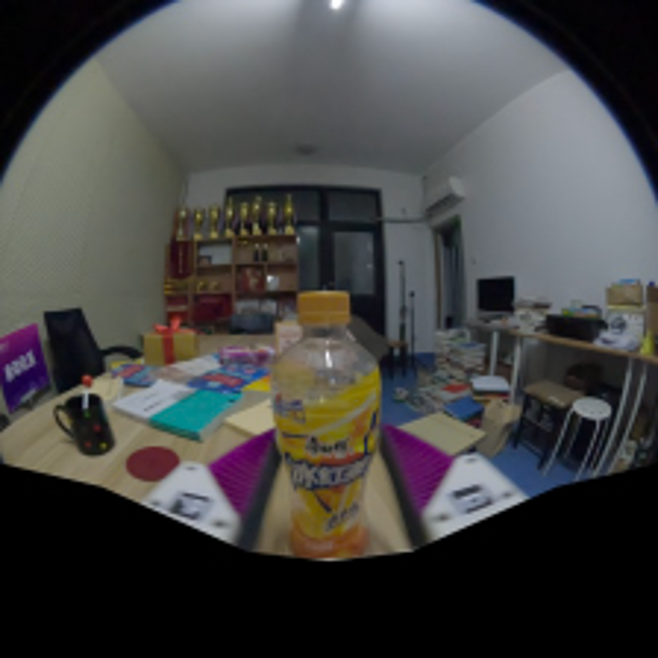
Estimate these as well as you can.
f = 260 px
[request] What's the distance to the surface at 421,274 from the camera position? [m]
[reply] 3.75
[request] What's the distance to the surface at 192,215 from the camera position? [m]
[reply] 2.92
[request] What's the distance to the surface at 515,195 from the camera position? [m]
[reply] 1.67
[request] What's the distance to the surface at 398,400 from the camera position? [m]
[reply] 2.45
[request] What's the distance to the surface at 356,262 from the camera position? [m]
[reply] 3.59
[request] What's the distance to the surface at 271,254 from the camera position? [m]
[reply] 3.13
